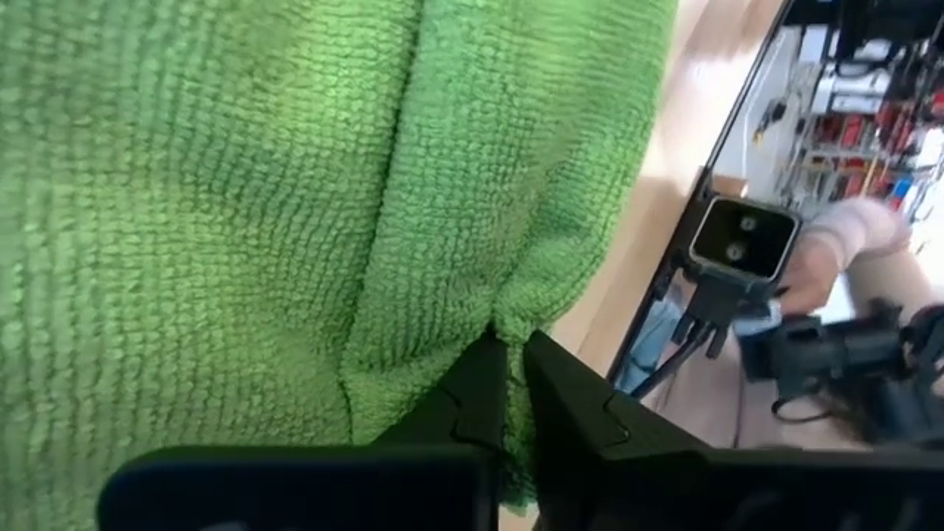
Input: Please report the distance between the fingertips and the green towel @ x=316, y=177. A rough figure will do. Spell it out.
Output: Fifty-eight millimetres
